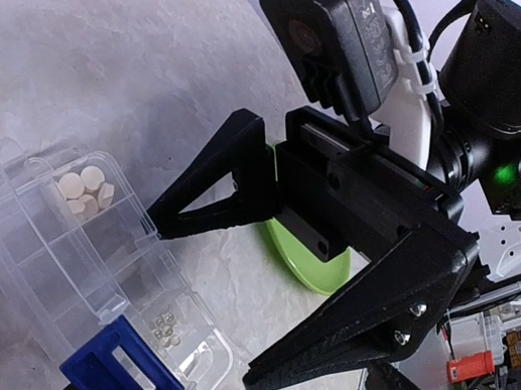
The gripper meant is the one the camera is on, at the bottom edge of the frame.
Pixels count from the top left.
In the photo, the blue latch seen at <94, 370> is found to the left of the gripper.
